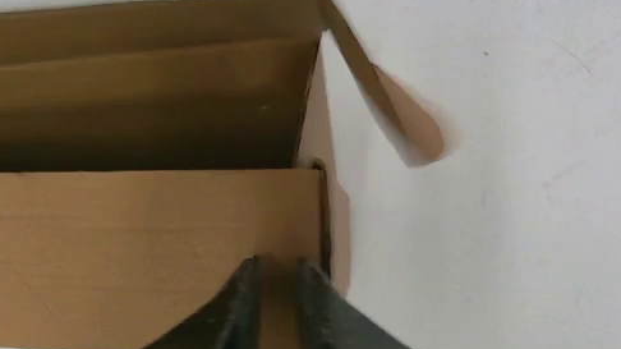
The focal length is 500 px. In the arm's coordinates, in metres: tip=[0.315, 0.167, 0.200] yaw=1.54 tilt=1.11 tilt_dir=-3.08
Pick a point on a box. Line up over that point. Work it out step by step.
Box: at (18, 242)
Spot straight below the gripper: (278, 271)
Offset right in the picture ≈ -0.090 m
Offset up in the picture ≈ 0.012 m
Picture right, in the arm's axes = (cos(yaw), sin(yaw)) = (cos(1.54), sin(1.54)) = (0.031, 1.000)
Picture up, in the arm's axes = (-sin(yaw), cos(yaw)) = (-1.000, 0.031)
Move = offset right · picture right + offset up · picture up = -0.090 · (0.031, 1.000) + 0.012 · (-1.000, 0.031) = (-0.015, -0.090) m
Target = tip + move = (0.315, 0.167) + (-0.015, -0.090) = (0.300, 0.077) m
Length of the move = √((-0.015)² + (-0.090)²) = 0.091 m
Lined up before the move (within 0.02 m)? 0.091 ≥ 0.02, so no
